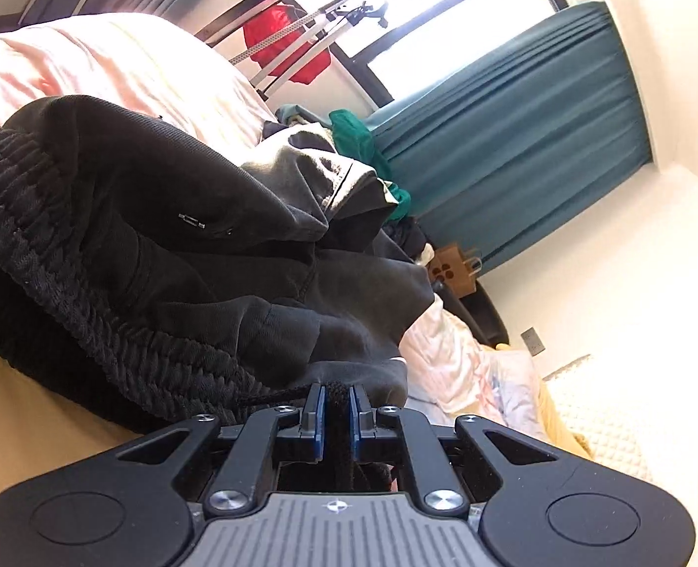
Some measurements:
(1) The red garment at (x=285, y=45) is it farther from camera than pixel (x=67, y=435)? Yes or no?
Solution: yes
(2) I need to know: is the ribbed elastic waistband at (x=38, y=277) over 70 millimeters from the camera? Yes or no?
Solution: yes
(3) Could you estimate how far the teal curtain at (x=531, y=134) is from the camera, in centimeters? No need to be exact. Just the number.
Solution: 183
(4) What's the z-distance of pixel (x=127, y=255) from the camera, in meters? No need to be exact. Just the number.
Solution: 0.17
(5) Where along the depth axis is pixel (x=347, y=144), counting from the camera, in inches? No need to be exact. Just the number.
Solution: 64
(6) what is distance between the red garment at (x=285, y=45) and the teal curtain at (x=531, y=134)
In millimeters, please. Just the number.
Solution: 1460
